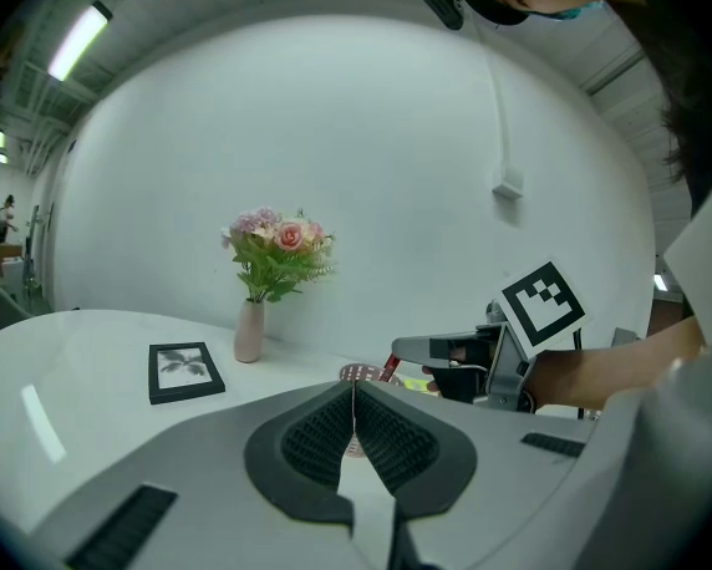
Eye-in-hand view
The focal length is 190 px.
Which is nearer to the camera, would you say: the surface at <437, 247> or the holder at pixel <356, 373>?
the holder at pixel <356, 373>
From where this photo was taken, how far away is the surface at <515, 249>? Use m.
~0.461 metres
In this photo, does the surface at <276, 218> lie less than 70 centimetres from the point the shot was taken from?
yes
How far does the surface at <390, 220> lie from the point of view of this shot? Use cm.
~45.7 centimetres
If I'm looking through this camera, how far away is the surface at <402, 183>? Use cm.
~45.0 centimetres
